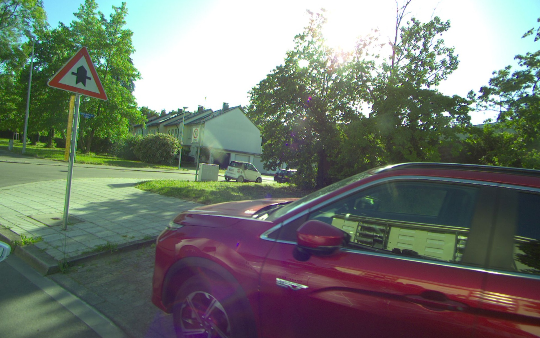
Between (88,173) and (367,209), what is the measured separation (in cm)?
1659

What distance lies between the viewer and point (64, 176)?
12.4m

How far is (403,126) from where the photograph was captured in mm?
10111

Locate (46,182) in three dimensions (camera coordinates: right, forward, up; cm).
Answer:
(-831, 1027, -19)

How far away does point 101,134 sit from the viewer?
2820 centimetres

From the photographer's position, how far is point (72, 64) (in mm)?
4281

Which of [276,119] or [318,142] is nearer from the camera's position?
[318,142]

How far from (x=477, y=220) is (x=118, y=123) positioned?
109ft

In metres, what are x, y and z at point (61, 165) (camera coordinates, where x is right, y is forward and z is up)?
(-13.33, 17.63, 0.68)

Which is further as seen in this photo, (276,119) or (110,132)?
(110,132)

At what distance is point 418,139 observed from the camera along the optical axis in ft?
31.6

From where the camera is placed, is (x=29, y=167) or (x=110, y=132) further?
(x=110, y=132)

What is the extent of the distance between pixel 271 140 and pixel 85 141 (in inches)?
1178

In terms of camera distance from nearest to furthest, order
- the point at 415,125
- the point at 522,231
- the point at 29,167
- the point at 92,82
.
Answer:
the point at 522,231 → the point at 92,82 → the point at 415,125 → the point at 29,167

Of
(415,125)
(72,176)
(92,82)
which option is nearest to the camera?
(92,82)

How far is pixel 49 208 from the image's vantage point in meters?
5.91

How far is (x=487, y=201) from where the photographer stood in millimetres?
1421

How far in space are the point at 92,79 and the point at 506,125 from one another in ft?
33.7

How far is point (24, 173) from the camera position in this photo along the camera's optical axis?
11.7 m

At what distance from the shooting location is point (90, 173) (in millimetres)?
15104

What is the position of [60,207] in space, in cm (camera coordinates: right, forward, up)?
(-461, 609, -65)

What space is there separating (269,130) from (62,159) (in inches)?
609

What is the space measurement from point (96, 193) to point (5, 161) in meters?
13.2
